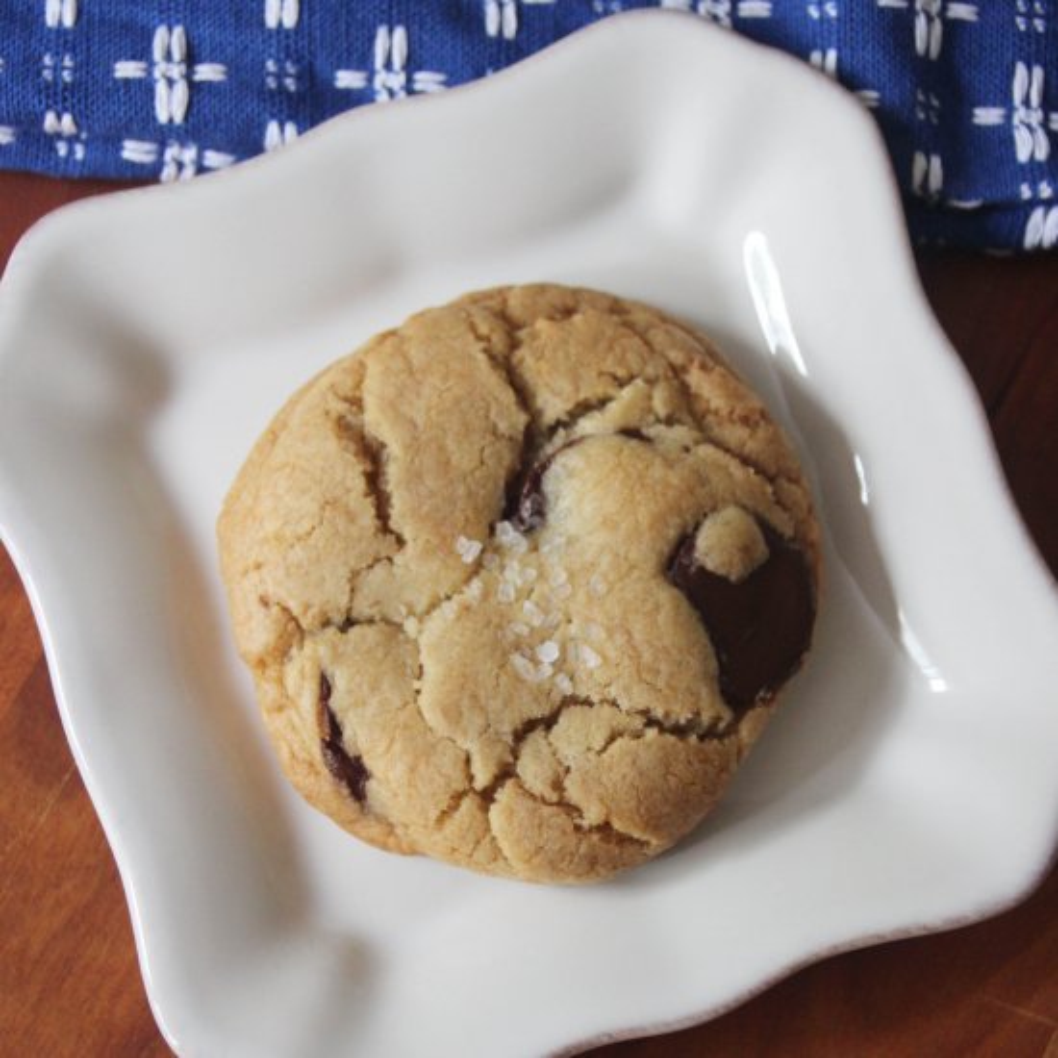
distance from camera to the baked cookie at 520,579:
304 millimeters
distance from camera to the melted chocolate chunk at 753,616:
304 millimeters
distance from camera to pixel 218,868:
323 millimeters
distance from camera to pixel 772,472:
314 millimeters
distance from camera to pixel 20,127:
341 millimeters
distance from camera to pixel 141,776:
319 millimeters
